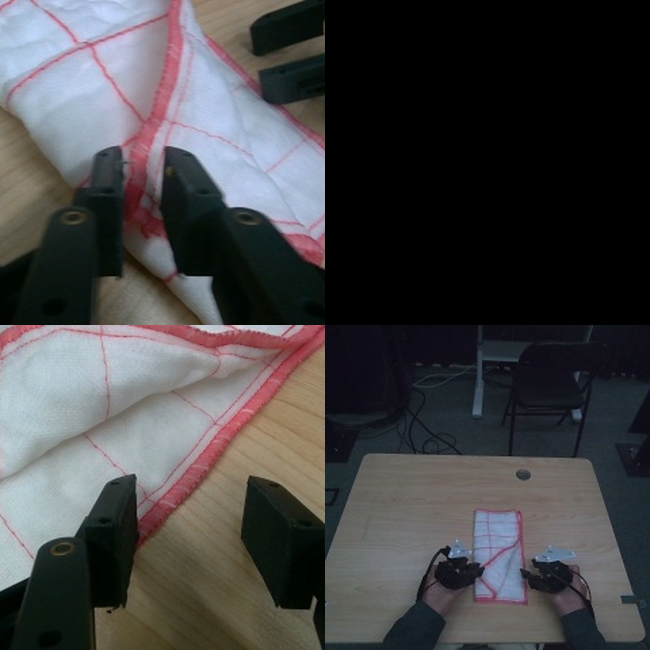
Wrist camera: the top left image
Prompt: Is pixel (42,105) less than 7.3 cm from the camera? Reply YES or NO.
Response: NO

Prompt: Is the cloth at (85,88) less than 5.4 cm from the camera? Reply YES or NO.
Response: NO

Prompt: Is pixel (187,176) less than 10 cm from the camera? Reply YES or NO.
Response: YES

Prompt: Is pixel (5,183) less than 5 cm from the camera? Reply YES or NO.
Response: NO

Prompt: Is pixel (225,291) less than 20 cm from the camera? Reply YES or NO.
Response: YES

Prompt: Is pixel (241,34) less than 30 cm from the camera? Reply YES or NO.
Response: YES

